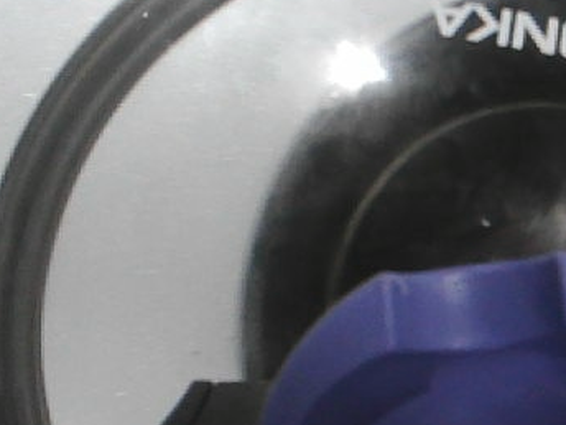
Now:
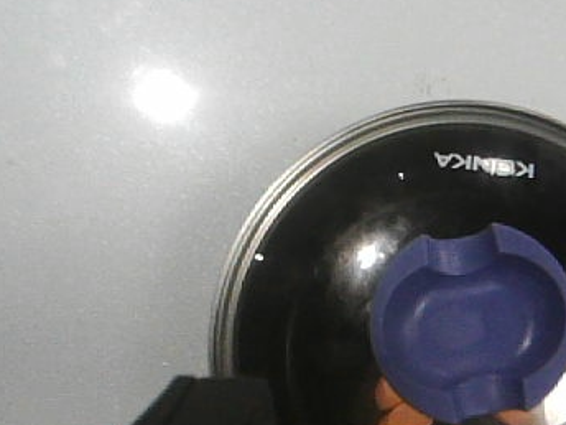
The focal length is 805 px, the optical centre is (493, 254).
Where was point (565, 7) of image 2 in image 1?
out of view
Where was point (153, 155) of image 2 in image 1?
hidden
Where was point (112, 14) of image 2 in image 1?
out of view
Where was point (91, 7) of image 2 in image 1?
out of view
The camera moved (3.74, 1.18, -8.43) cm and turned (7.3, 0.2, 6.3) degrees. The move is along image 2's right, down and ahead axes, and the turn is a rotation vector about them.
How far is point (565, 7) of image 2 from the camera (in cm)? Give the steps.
In image 1: out of view, so can't triangulate
Depth ≈ 40.6 cm
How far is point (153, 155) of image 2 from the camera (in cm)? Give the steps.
In image 1: hidden, so can't triangulate
Depth ≈ 37.6 cm
